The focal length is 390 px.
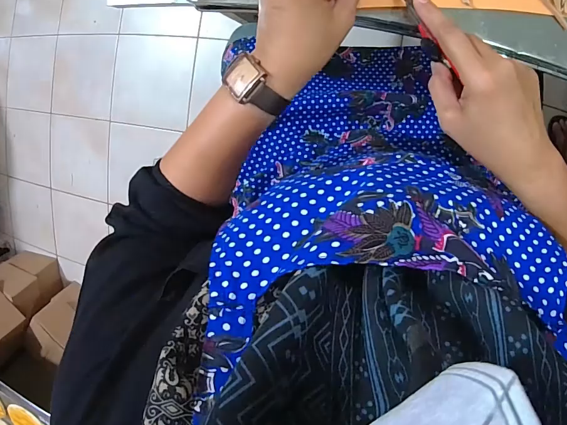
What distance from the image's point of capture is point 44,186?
135.5cm

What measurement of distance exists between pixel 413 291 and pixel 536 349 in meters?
0.08

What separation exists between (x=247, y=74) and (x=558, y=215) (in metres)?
0.26

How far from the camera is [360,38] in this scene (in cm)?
60.3

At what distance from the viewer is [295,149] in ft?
1.75

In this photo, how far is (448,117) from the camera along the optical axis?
0.26 m

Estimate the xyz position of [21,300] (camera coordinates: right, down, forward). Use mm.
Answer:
(-980, 340, 1169)

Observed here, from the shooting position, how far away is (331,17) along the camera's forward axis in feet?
0.82

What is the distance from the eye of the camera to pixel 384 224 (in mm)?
200

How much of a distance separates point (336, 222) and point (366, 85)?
442 mm

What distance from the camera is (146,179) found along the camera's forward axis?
33.0 centimetres

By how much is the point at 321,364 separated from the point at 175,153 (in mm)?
220

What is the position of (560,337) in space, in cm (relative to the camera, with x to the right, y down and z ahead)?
(15.8, 7.5, 17.1)

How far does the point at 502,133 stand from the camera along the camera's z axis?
0.23m

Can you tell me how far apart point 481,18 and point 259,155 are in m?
0.35

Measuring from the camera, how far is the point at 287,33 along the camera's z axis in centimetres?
25.2

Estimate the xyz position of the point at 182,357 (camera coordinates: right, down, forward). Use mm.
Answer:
(-52, 74, 183)
